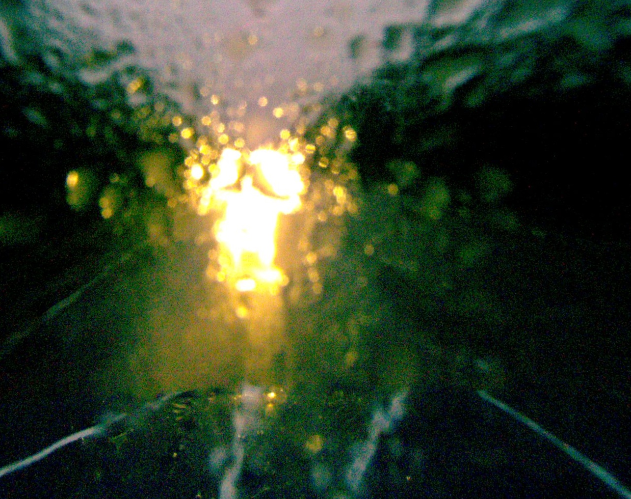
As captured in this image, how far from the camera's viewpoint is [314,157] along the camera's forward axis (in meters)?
76.5

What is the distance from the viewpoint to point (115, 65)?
1963 inches

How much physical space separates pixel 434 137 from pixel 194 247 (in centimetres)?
2090

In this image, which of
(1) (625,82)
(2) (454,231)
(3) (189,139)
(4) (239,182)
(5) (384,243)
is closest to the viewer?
(5) (384,243)

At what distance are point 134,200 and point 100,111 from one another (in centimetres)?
619

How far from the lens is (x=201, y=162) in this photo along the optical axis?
180ft

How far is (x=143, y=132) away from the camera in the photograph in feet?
91.8

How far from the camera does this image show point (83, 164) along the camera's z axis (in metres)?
20.9

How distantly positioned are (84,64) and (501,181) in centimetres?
4320

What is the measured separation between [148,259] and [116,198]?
17387 mm

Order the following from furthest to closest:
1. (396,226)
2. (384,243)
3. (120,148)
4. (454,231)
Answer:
(120,148) → (396,226) → (454,231) → (384,243)

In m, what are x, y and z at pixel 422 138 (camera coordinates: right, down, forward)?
(6.66, -6.98, 28.45)

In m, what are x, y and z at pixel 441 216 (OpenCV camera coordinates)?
(3.29, -0.90, 12.41)

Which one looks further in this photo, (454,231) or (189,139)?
(189,139)

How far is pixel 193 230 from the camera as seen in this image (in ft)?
34.6

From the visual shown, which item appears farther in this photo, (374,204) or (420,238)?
(374,204)

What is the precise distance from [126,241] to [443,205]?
961cm

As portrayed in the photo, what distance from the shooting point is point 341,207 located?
590 inches

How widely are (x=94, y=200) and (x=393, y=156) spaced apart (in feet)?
80.2

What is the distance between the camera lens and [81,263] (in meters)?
7.30

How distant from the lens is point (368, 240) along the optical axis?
930 cm

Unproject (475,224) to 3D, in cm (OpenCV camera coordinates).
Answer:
(369, -64, 1113)

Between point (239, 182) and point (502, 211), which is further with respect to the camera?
point (239, 182)
